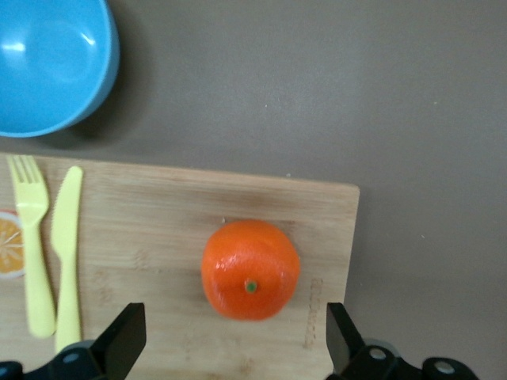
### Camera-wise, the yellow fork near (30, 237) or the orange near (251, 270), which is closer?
The orange is nearer.

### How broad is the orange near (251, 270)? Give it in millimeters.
Looks like 72 mm.

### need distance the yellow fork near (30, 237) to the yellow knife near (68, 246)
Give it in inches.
Straight line: 1.2 in.

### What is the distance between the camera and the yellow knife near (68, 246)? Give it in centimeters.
Depth: 25.8 cm.

